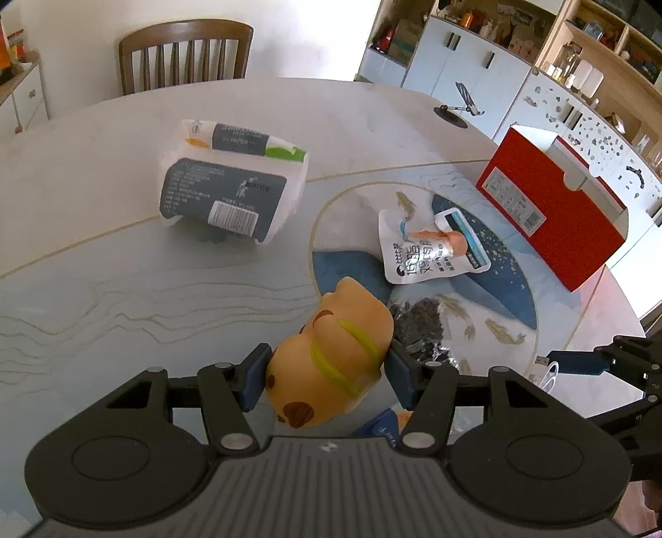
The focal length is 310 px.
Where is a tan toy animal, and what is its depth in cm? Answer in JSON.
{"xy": [320, 372], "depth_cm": 11.8}
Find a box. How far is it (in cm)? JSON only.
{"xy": [571, 217], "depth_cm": 28.8}
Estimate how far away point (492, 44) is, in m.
1.482
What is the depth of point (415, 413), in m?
0.071
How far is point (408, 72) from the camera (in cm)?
218.5
